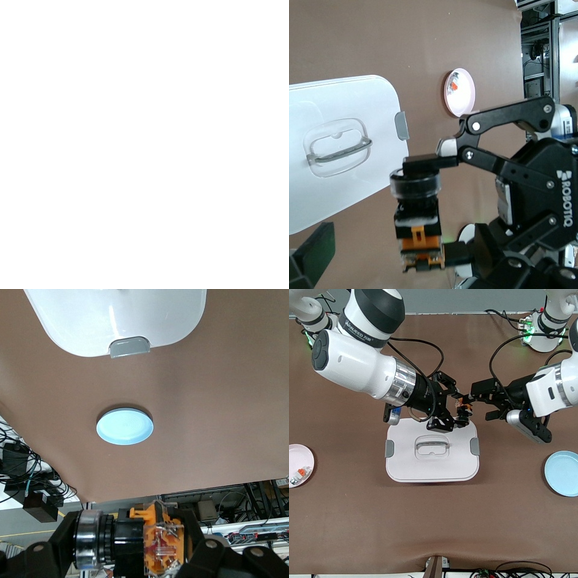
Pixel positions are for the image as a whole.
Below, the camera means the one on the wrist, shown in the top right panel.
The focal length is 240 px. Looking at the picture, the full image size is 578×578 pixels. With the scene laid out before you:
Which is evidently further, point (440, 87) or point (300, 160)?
point (440, 87)

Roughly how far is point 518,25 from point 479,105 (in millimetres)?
566

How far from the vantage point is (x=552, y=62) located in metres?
1.410

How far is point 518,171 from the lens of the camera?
14.7cm

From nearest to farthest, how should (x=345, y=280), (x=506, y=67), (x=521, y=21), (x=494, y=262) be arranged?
(x=494, y=262) → (x=345, y=280) → (x=506, y=67) → (x=521, y=21)

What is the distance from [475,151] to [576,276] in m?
0.079

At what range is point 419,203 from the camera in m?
0.148

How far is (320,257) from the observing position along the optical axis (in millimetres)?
124

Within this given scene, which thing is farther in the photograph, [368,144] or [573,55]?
[573,55]

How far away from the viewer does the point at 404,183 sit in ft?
0.483

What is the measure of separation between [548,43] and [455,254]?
156.0cm

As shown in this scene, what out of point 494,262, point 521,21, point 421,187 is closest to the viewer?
point 494,262

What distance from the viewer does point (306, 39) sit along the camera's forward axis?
1.681 ft

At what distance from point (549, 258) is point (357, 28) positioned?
24.99 inches

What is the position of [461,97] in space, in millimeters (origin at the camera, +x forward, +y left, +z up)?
(916, -106, 180)

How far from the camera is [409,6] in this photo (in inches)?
28.42

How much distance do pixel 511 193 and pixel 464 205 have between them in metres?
0.902

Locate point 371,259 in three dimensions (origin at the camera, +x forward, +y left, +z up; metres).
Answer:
(0.683, 0.182, -0.339)

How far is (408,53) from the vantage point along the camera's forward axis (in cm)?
73.2

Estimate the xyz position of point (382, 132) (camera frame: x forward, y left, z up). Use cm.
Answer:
(49.6, 10.8, 2.5)

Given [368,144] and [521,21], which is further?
[521,21]

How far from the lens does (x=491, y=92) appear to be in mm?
1123

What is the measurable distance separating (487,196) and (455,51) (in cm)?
67.5
